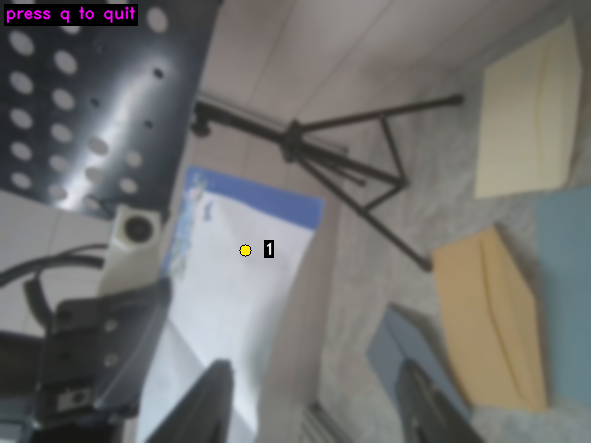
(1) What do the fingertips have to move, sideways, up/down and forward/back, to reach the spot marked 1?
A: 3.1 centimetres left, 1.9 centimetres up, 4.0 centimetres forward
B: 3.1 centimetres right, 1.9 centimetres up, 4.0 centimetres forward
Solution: A
